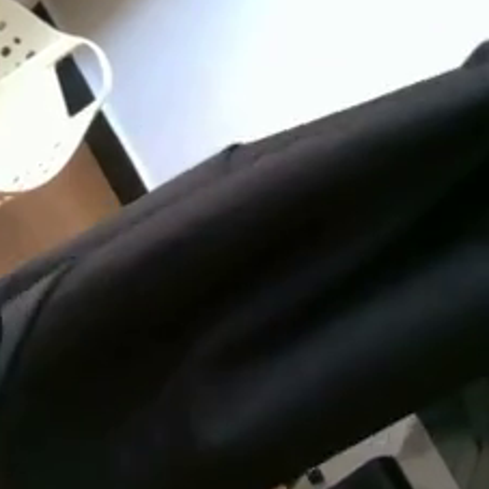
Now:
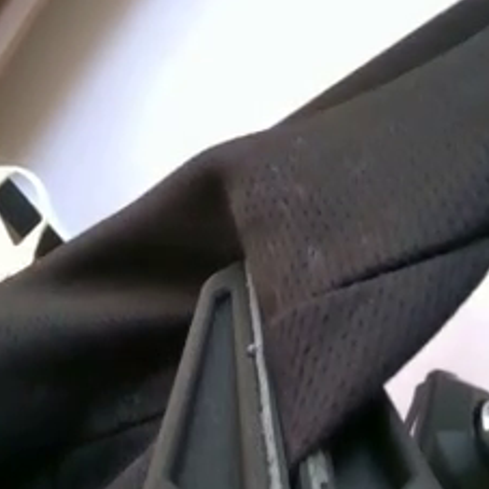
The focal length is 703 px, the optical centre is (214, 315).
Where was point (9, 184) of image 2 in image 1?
[70, 59]
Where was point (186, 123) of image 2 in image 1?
[259, 33]
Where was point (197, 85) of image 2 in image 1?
out of view
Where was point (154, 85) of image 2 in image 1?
out of view
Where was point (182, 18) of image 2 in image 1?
out of view
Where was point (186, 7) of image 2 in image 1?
out of view
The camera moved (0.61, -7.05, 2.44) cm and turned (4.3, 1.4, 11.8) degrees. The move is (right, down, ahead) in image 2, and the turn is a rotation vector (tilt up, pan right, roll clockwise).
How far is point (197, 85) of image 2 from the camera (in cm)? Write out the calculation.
In image 1: out of view, so can't triangulate
Estimated depth ~ 124.6 cm
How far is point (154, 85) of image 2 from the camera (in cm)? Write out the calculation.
In image 1: out of view, so can't triangulate
Estimated depth ~ 127.3 cm
